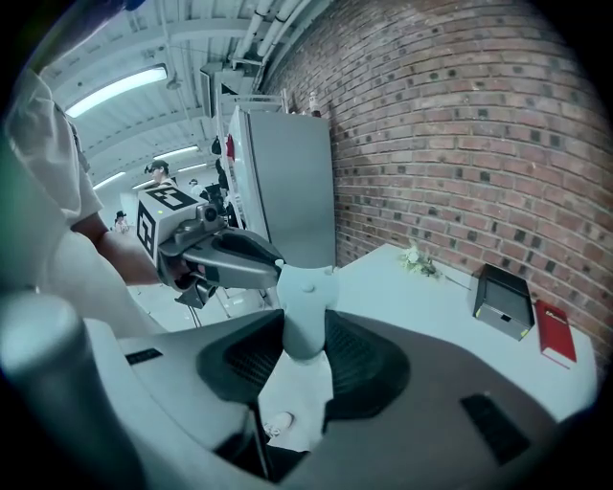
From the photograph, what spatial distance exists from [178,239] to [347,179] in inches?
37.57

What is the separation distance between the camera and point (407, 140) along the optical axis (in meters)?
0.492

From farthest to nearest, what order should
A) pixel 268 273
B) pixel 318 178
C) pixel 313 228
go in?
1. pixel 313 228
2. pixel 318 178
3. pixel 268 273

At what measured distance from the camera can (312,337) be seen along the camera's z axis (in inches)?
3.56

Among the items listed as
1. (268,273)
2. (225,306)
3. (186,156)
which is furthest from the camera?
(186,156)

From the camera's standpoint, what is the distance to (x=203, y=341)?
0.047m

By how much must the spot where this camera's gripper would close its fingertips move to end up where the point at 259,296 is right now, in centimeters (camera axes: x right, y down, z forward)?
(-52.0, 55.3, 139.9)

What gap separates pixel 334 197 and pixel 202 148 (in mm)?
4553

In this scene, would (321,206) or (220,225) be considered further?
(321,206)

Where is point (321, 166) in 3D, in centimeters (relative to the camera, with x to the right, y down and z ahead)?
(9.1, -46.7, 83.0)

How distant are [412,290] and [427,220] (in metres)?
0.342

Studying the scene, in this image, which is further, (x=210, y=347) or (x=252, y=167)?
(x=252, y=167)

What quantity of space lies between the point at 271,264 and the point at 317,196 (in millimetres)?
809

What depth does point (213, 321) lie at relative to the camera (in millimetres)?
1197

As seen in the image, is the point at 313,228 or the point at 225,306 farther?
the point at 225,306

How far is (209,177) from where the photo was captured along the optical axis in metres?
4.314

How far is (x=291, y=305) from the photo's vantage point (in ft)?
0.337

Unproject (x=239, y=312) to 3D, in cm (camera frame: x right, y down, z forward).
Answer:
(-67.3, 71.7, 130.1)

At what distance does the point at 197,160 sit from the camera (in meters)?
3.632

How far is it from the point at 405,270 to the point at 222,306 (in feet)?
4.730

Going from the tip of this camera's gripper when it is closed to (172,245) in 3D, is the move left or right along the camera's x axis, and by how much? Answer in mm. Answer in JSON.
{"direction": "left", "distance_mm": 135}

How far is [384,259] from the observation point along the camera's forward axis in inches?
24.94

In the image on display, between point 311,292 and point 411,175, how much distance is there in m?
0.732

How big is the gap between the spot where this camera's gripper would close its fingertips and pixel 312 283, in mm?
24

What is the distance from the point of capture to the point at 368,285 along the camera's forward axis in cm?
50.0

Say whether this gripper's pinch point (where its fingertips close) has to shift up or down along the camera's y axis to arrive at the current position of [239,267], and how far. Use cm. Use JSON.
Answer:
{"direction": "up", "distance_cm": 2.9}

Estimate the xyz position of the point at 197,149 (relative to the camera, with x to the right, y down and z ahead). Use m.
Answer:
(-2.986, -2.528, 3.010)
